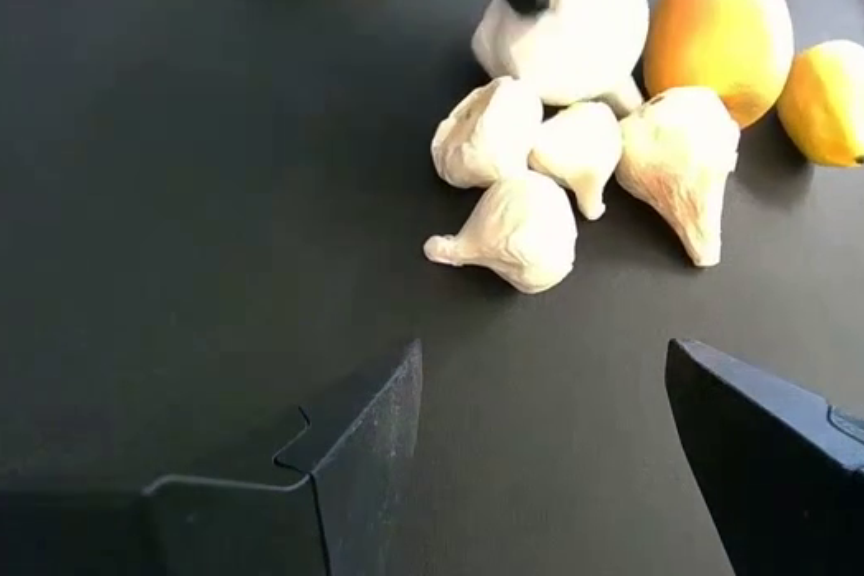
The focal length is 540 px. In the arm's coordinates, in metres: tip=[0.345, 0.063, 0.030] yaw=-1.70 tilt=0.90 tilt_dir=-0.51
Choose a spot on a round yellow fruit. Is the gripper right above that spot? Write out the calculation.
Round yellow fruit: pixel (836, 106)
Spot straight below the gripper: (473, 416)
Error right in the picture: about 0.165 m
Error up in the picture: about 0.152 m
Picture right, in the arm's axes = (cos(yaw), sin(yaw)) = (cos(-1.70), sin(-1.70)) = (-0.129, -0.992)
Picture up, in the arm's axes = (-sin(yaw), cos(yaw)) = (0.992, -0.129)
Move = error right * picture right + error up * picture up = 0.165 * (-0.129, -0.992) + 0.152 * (0.992, -0.129) = (0.129, -0.183) m
New position = tip + move = (0.345, 0.063) + (0.129, -0.183) = (0.474, -0.120) m
Length of the move = sqrt(0.129^2 + (-0.183)^2) = 0.224 m
Lined up (within 0.02 m)? 0.224 >= 0.02, so no
